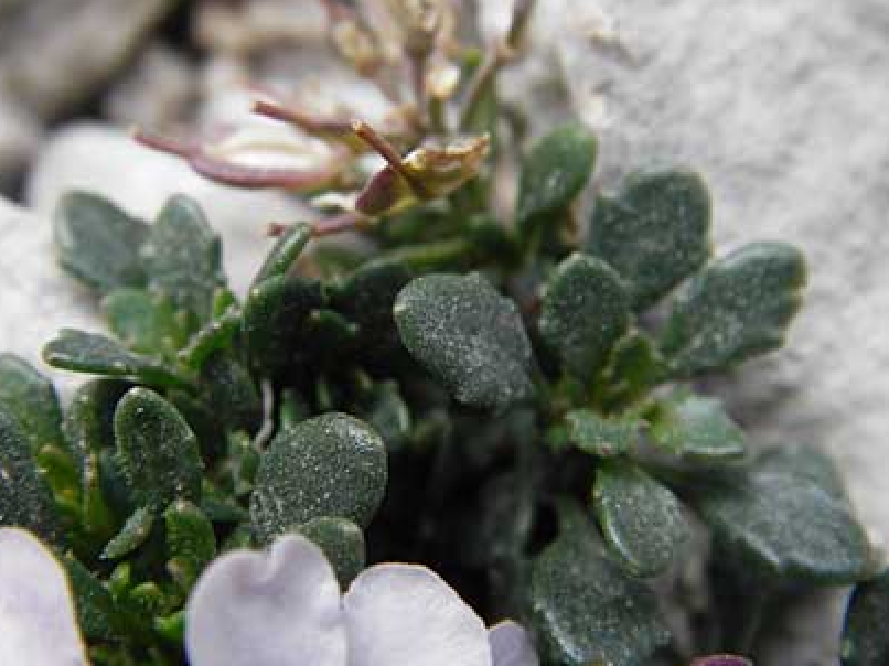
> Which is closer to where the photo was taken from, the green leaf @ (786,525) or the gray rock @ (155,188)? Reply in plain English.
Pretty sure it's the green leaf.
> Tell me how wide the green leaf @ (786,525) is. Reply in plain English.
Roughly 0.8 centimetres.
> Determine the distance from the gray rock @ (155,188) to the green leaf @ (786,525). Reply in plain English.
Roughly 6.5 centimetres.
